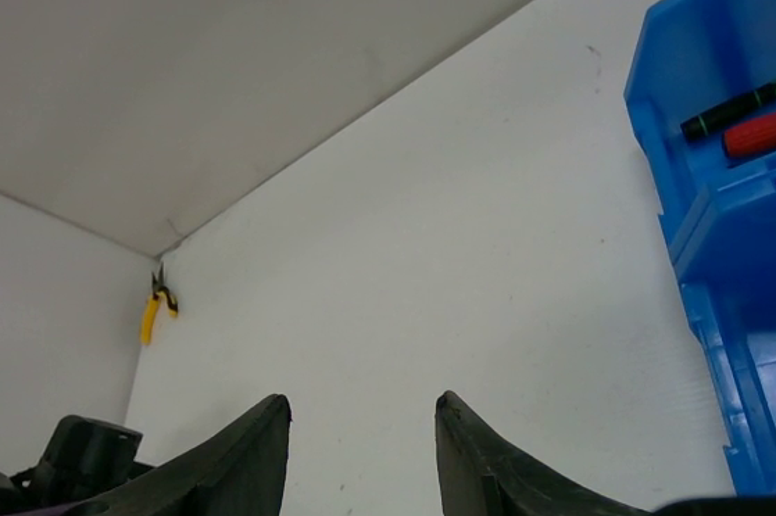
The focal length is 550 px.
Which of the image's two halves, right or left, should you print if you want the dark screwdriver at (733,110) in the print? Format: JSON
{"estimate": "right"}
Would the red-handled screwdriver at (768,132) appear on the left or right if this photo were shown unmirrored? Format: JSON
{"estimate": "right"}
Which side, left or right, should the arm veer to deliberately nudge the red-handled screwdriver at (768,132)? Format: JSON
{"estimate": "right"}
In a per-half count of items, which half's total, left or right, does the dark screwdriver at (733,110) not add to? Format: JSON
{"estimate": "left"}
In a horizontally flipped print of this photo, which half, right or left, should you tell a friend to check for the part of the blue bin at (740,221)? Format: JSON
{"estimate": "left"}
